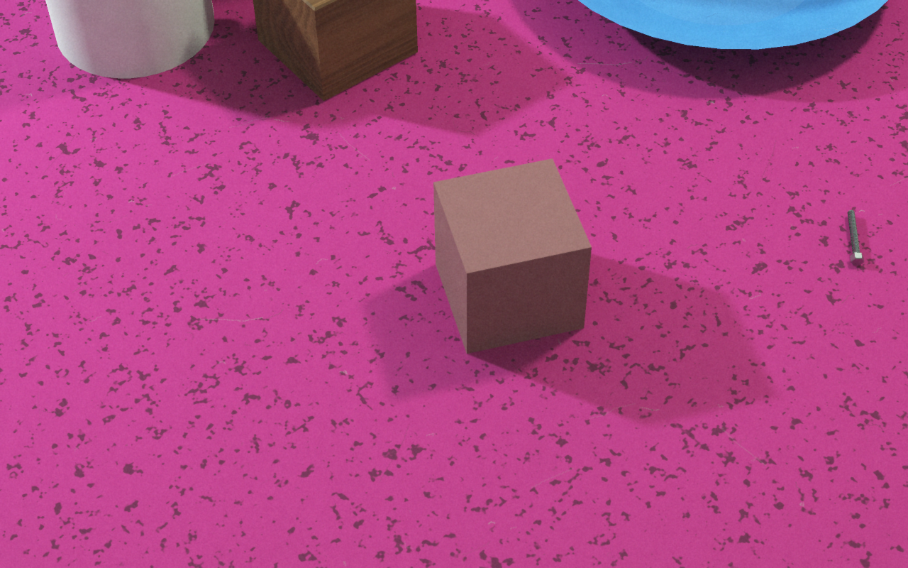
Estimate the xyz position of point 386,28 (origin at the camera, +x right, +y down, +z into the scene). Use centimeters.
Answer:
(-3.0, -11.2, 65.5)

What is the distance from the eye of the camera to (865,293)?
0.59 meters

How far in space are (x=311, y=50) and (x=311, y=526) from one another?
22.2cm

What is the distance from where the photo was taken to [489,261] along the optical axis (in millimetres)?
536

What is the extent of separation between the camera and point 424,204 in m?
0.62

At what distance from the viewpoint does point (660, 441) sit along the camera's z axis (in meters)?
0.54

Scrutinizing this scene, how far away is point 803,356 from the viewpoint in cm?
56.6

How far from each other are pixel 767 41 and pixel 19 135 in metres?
0.33

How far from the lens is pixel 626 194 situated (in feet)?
2.04

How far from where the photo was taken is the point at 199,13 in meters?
0.67

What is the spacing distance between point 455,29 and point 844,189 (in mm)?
193

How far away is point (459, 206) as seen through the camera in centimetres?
55.3

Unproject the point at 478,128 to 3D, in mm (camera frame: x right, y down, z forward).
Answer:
(11, -67, 648)

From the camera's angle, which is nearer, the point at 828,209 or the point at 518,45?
the point at 828,209

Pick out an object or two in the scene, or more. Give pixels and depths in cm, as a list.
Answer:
- cube (511,255): 53.8 cm

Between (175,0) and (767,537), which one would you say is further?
(175,0)

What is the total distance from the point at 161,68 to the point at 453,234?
0.20 metres
